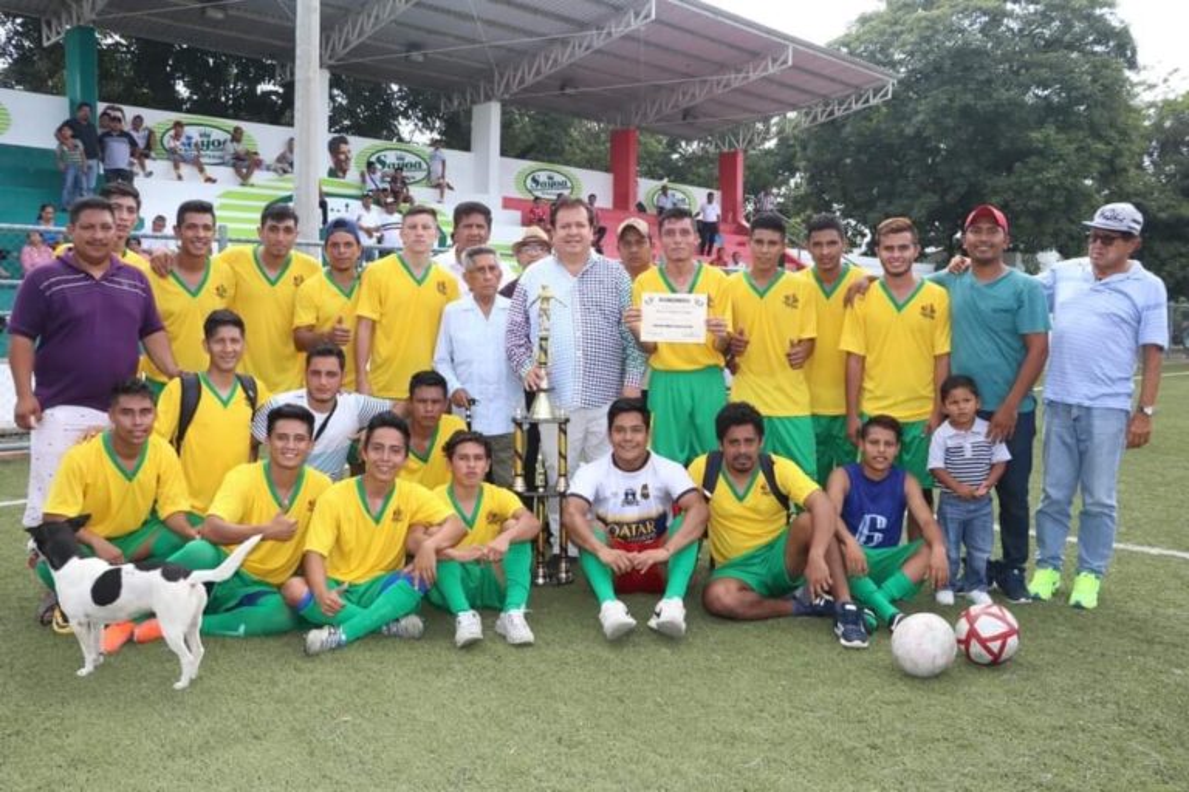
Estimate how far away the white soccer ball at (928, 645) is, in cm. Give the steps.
Endpoints: (890, 645), (957, 645)
True size ≈ 26.3 cm
Size in the image = 957 - 890 = 67 px
Focal length ≈ 950 px
Depth = focal length * true size / size in the image = 950 * 26.3 / 67 = 372.9 cm
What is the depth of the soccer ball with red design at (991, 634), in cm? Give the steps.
Endpoints: (954, 633), (1020, 633)
True size ≈ 26.4 cm
Size in the image = 1020 - 954 = 66 px
Depth = focal length * true size / size in the image = 950 * 26.4 / 66 = 380.0 cm
